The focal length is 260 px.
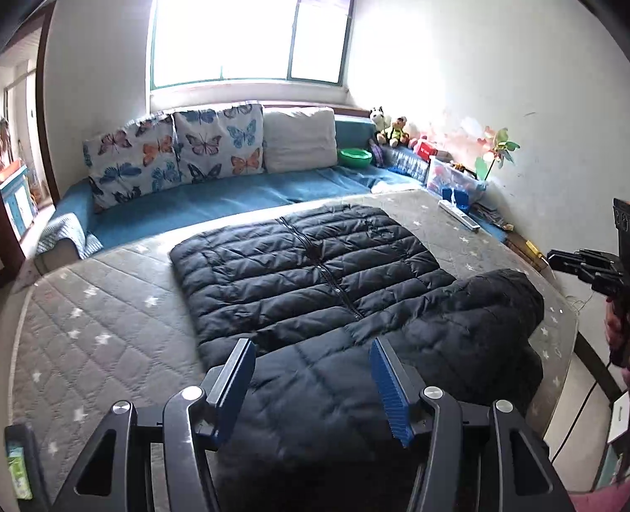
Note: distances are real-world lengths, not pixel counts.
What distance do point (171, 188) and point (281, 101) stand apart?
5.774 feet

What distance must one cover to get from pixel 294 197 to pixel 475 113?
5.970ft

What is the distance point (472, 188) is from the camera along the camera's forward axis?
1692 millimetres

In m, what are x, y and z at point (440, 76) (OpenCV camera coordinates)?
(1.251, -1.844, 1.852)

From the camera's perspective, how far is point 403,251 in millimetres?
493

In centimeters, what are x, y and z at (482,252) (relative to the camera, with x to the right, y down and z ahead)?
(49.0, -1.9, 62.4)

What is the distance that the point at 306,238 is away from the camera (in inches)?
19.10

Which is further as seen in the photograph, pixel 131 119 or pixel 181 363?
pixel 131 119

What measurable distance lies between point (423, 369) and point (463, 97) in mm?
2569

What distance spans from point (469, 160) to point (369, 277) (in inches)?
86.76

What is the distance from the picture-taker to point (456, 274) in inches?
20.55

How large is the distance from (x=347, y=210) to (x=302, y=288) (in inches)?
11.96

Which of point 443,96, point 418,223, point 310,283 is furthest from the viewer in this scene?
point 443,96

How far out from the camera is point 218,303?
0.33m

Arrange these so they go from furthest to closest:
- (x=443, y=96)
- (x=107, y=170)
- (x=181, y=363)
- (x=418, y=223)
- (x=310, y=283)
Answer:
(x=443, y=96) > (x=107, y=170) > (x=418, y=223) > (x=310, y=283) > (x=181, y=363)

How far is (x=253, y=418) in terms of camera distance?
6.58 inches

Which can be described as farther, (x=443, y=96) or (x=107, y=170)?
(x=443, y=96)

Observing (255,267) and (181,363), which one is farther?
(255,267)

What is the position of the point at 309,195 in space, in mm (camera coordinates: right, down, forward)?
(-36, -434, 1762)

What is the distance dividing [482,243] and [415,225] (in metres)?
0.24

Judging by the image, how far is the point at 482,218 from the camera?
1.63m

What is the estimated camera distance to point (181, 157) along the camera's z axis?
168.4cm

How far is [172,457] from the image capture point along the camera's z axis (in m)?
0.04
